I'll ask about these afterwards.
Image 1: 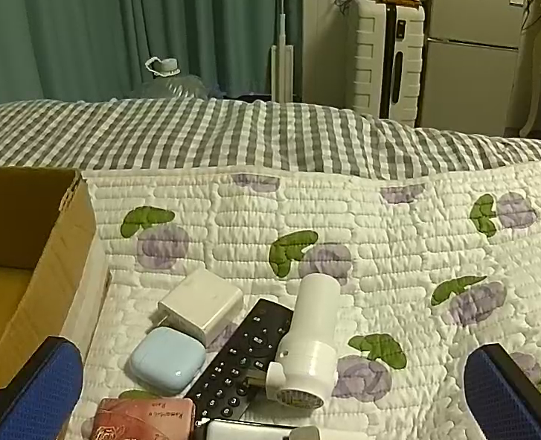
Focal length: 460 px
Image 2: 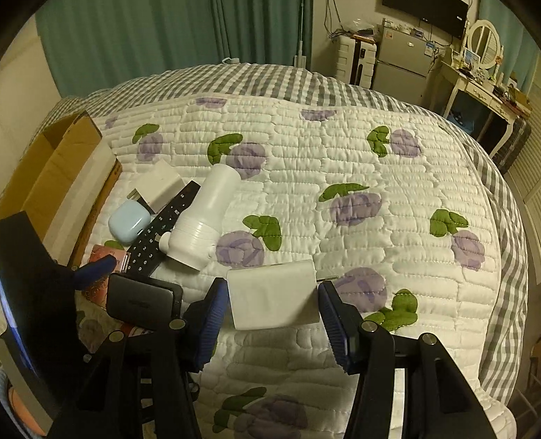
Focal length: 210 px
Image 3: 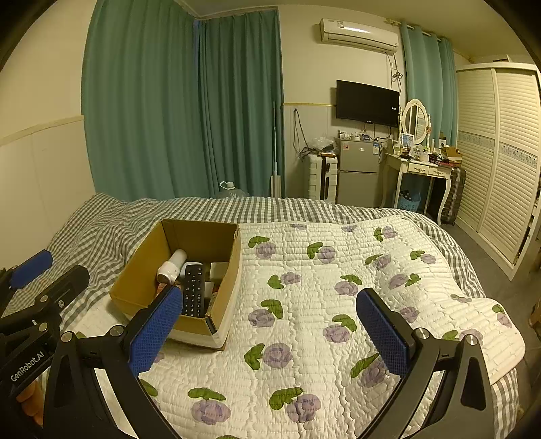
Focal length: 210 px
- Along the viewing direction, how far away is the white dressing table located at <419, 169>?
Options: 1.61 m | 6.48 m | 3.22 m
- 1.61 m
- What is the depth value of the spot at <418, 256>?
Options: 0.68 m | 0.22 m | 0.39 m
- 0.39 m
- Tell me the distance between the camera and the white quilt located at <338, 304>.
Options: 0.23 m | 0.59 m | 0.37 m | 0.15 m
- 0.37 m
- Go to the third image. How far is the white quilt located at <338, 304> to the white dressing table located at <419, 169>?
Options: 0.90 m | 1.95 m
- 1.95 m
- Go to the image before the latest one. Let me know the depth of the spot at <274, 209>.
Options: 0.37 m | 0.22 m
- 0.22 m
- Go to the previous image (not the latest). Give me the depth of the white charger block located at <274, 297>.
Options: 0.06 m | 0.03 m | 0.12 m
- 0.12 m
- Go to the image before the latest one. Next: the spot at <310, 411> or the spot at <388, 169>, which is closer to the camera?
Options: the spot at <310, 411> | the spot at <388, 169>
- the spot at <310, 411>
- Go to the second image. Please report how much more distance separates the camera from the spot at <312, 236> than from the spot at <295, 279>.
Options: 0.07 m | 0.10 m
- 0.07 m
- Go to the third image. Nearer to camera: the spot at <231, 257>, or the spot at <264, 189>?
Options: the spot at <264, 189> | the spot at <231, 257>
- the spot at <231, 257>
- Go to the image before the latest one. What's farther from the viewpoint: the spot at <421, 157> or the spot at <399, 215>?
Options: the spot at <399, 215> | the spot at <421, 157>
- the spot at <421, 157>
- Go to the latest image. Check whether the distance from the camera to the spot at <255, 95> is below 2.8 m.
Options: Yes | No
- Yes
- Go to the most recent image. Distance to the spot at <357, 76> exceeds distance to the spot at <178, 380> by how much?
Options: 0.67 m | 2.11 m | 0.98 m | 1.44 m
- 1.44 m
